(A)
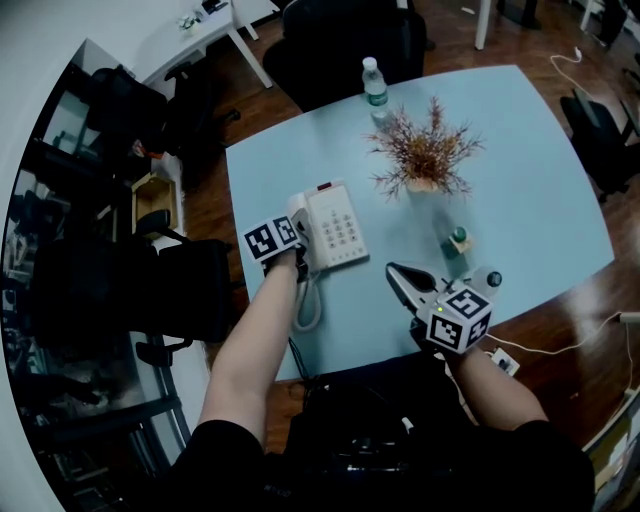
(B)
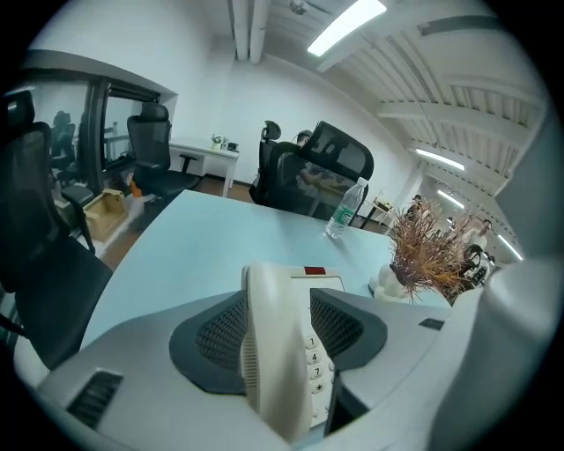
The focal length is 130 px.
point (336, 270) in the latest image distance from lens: 0.21 meters
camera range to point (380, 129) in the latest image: 2.35 meters
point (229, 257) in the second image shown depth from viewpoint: 0.24 meters
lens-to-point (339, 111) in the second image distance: 2.07 meters
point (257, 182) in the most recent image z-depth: 1.41 meters
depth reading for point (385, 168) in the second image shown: 2.88 meters
